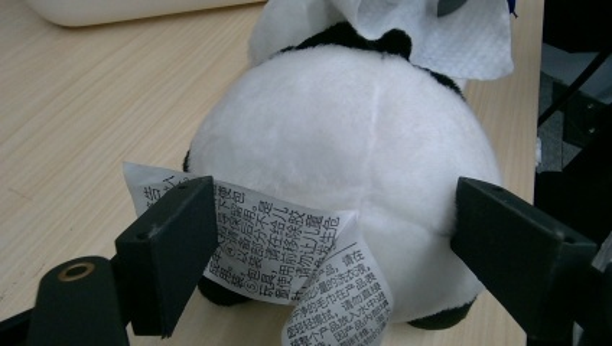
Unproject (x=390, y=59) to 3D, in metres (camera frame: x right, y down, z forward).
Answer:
(0.033, -0.044, 0.121)

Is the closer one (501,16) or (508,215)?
(508,215)

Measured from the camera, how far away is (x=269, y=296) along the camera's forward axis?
0.307ft

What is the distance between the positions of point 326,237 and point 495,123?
10.38 inches

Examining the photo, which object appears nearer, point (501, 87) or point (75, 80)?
point (75, 80)

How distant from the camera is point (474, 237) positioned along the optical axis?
0.082 m

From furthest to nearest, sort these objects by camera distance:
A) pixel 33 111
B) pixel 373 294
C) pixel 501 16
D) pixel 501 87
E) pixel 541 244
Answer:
pixel 501 87, pixel 33 111, pixel 501 16, pixel 373 294, pixel 541 244

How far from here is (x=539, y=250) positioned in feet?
0.204

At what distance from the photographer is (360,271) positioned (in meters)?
0.082

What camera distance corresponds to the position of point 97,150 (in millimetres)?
223

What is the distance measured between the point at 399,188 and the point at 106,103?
0.249 m

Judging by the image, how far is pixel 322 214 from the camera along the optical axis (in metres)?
0.078

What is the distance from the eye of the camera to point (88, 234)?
0.194m

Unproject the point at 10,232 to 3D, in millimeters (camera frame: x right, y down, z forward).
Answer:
(-180, 36, 190)

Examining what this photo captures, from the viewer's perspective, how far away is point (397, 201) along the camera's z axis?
85 millimetres

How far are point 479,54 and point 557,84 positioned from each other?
1.570 metres

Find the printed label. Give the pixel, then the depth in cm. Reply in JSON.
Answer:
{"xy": [289, 253], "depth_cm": 8.5}
